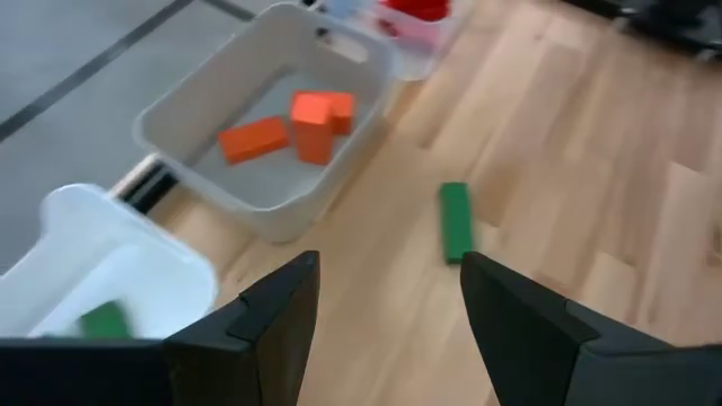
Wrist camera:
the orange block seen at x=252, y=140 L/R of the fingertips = Left.
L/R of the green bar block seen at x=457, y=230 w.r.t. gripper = Right.
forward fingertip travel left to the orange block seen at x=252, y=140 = 25 cm.
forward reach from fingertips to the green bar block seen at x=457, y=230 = 19 cm.
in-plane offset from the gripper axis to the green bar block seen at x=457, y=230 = 7 cm right and 7 cm down.
